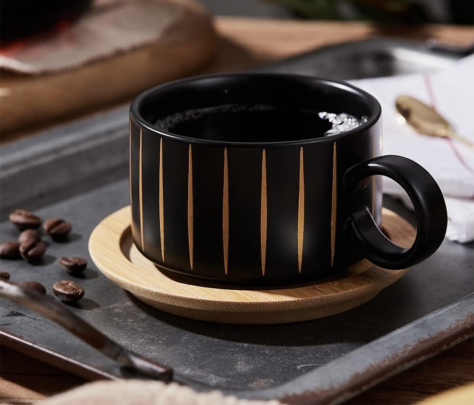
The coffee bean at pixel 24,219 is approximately 0.009 m in width.
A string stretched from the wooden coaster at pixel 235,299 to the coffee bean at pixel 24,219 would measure 0.133 m.
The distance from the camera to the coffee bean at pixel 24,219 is 0.516 m.
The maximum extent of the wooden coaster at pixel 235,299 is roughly 0.106 m.
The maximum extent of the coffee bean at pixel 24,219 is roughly 0.014 m.
